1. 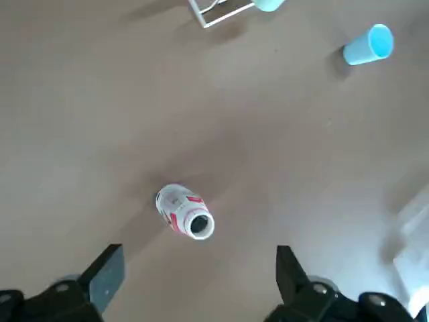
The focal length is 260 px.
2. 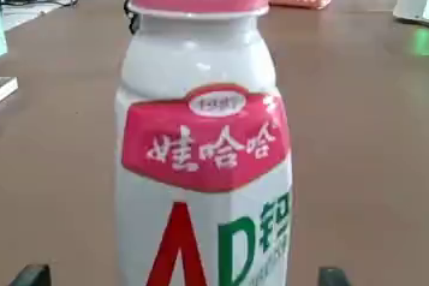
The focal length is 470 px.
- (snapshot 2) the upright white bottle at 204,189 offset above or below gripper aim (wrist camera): up by 3.5 cm
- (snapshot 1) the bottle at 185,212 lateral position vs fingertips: left by 3.6 cm
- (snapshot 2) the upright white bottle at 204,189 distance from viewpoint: 13.1 cm
